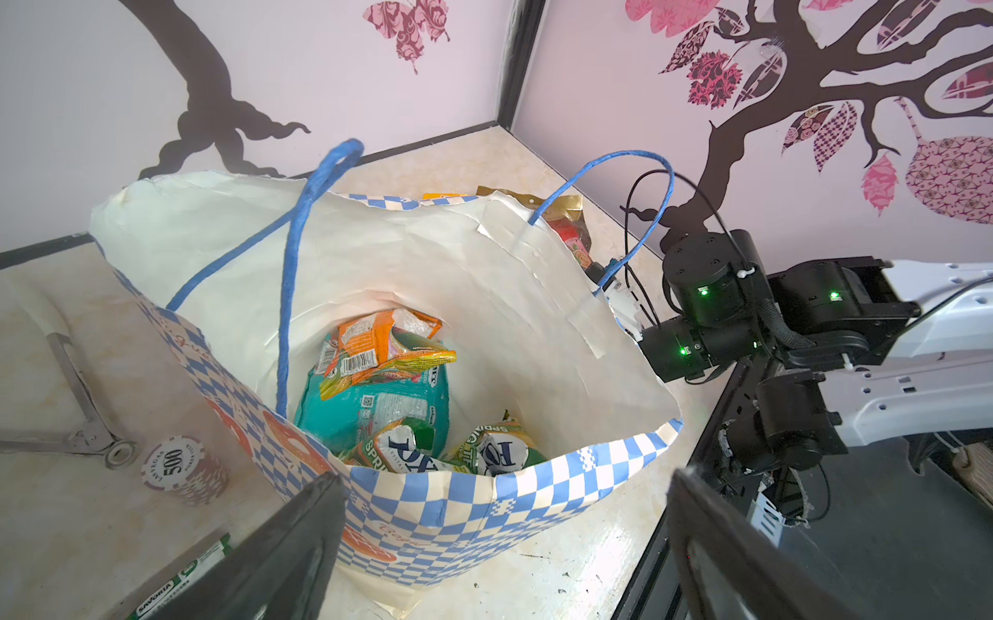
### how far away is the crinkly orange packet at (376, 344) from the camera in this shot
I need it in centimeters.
35.1 centimeters.

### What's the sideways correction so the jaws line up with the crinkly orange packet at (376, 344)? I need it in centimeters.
Left 12.3 centimeters.

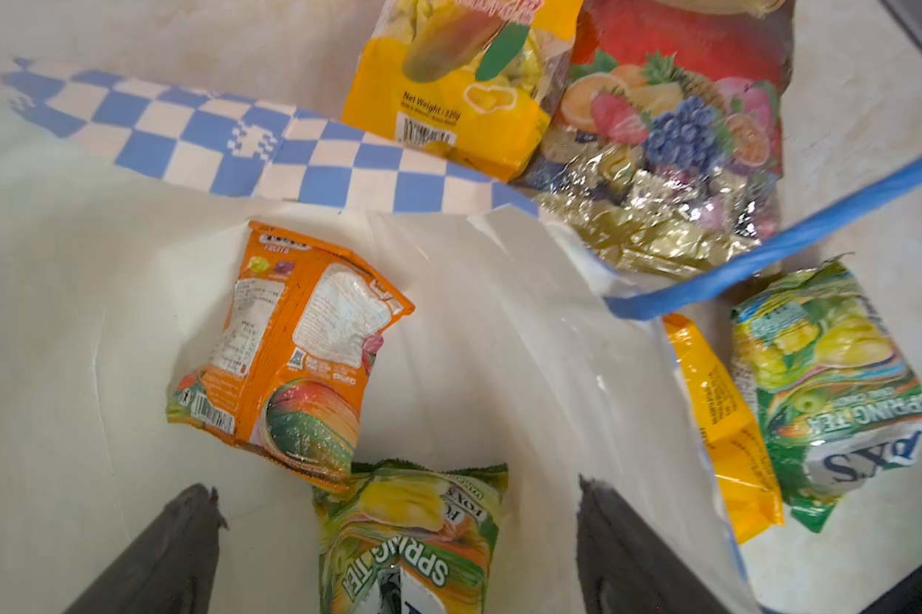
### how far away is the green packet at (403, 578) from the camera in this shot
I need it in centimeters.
24.2 centimeters.

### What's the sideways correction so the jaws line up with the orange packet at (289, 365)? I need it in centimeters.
Left 6.0 centimeters.

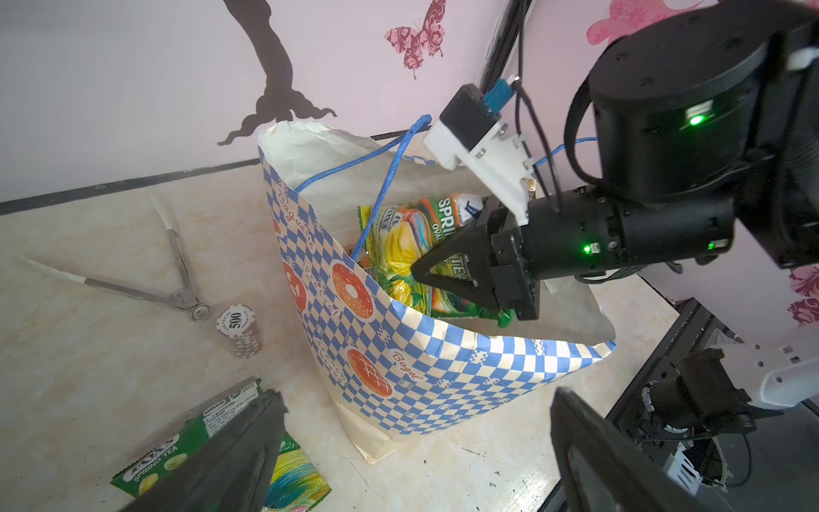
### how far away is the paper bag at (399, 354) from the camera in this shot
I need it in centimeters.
17.3 centimeters.

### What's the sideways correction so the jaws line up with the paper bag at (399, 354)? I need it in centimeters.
Left 0.7 centimeters.

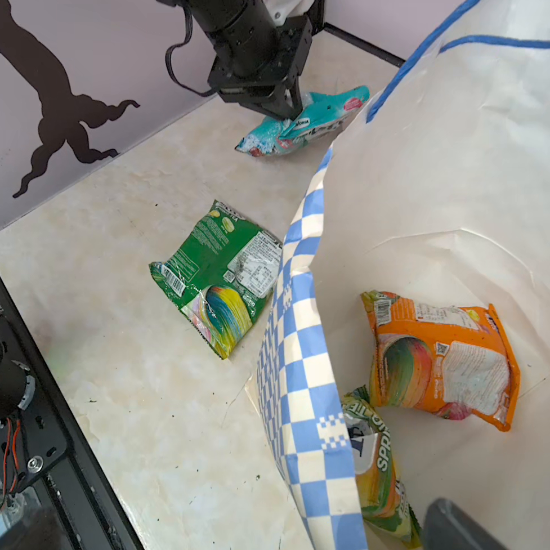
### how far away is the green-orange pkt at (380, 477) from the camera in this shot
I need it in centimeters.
26.6 centimeters.

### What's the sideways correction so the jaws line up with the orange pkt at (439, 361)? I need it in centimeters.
Right 18.6 centimeters.

